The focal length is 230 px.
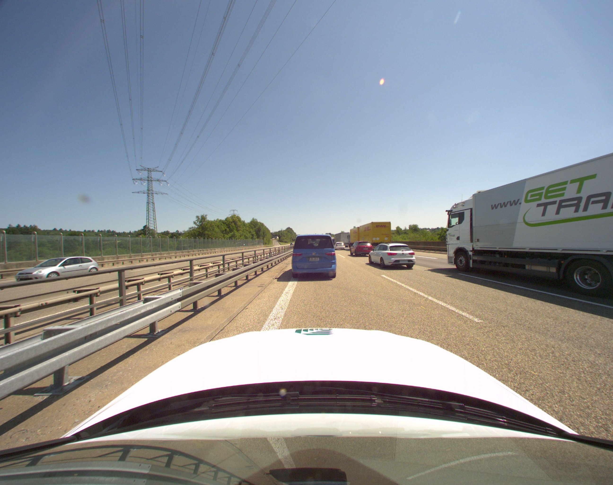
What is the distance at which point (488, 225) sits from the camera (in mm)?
9621

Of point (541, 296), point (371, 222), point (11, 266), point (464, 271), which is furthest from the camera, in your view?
point (371, 222)

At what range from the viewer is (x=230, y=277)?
632 centimetres

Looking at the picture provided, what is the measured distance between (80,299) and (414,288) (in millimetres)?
8751

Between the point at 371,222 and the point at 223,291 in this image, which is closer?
the point at 223,291

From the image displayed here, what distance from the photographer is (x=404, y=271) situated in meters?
11.4

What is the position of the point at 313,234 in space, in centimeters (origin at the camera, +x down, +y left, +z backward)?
(-26, -10, -921)

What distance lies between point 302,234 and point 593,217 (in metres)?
8.58

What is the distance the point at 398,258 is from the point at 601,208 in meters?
7.18

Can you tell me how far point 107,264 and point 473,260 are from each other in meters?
24.0

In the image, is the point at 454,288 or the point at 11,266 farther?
the point at 11,266

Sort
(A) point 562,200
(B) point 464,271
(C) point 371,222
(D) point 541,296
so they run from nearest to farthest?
(D) point 541,296 → (A) point 562,200 → (B) point 464,271 → (C) point 371,222

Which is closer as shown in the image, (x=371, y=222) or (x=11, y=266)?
(x=11, y=266)

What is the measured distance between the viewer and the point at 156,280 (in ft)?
24.8

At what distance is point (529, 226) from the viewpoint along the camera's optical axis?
310 inches

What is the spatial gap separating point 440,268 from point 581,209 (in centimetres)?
658

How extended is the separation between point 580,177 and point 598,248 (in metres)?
1.98

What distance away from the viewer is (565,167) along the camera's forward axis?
6.66 m

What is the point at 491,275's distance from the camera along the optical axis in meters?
9.83

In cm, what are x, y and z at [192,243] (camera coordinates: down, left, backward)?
(37, 2368, -4606)

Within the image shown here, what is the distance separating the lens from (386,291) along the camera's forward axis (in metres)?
6.92

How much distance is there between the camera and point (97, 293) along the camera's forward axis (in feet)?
17.0

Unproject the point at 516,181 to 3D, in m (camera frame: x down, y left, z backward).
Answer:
(-2.11, -7.43, -8.27)
